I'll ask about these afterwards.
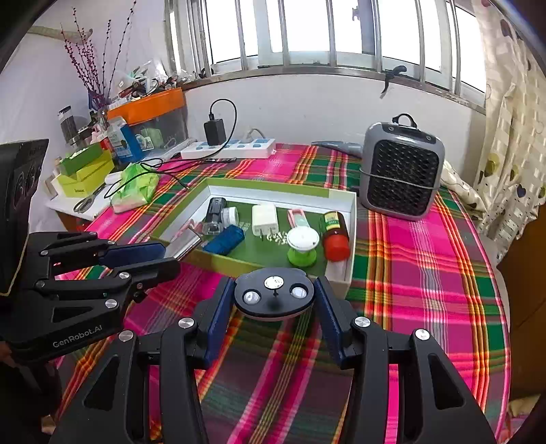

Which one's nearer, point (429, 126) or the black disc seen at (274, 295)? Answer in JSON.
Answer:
{"answer": "black disc seen at (274, 295)"}
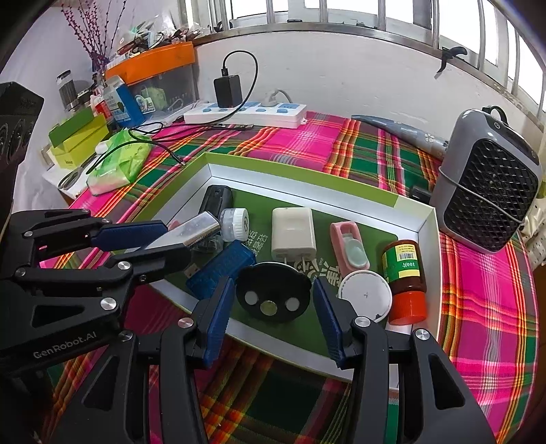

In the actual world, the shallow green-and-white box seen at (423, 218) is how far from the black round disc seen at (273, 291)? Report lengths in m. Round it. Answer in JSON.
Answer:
{"answer_m": 0.15}
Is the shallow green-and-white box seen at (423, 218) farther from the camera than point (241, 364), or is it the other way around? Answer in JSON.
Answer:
{"answer": "shallow green-and-white box seen at (423, 218)"}
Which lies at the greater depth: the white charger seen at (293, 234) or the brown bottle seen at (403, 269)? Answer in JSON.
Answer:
{"answer": "white charger"}
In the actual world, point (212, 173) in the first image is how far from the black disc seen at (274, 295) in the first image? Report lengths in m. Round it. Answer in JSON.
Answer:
{"answer_m": 0.38}
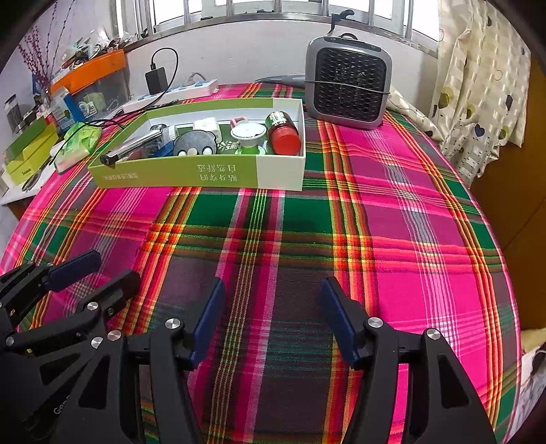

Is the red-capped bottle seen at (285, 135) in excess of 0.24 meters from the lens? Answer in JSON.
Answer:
{"answer": false}
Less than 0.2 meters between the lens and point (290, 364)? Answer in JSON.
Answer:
{"answer": true}
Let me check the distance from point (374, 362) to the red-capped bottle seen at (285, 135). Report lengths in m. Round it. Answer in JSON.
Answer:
{"answer_m": 0.18}
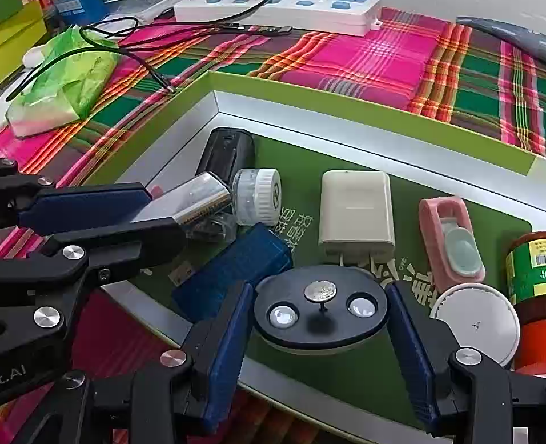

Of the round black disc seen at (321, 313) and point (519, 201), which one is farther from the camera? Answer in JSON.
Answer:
{"answer": "point (519, 201)"}
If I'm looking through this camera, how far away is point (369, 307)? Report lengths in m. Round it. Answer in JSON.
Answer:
{"answer_m": 0.11}
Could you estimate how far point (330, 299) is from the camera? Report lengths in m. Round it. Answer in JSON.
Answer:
{"answer_m": 0.11}
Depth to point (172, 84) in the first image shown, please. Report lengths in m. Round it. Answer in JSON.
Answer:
{"answer_m": 0.52}
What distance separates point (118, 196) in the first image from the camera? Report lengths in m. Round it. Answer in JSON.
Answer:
{"answer_m": 0.33}
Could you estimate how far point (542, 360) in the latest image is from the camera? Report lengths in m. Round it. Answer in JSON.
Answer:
{"answer_m": 0.09}
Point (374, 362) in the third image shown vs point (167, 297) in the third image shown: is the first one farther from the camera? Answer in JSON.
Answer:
{"answer": false}
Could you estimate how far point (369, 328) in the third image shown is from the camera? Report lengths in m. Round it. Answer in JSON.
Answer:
{"answer_m": 0.07}
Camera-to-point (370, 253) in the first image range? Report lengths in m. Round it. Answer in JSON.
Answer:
{"answer_m": 0.23}
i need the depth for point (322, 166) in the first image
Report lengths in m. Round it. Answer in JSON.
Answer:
{"answer_m": 0.42}
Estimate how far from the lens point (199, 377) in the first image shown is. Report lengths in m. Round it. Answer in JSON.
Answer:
{"answer_m": 0.14}
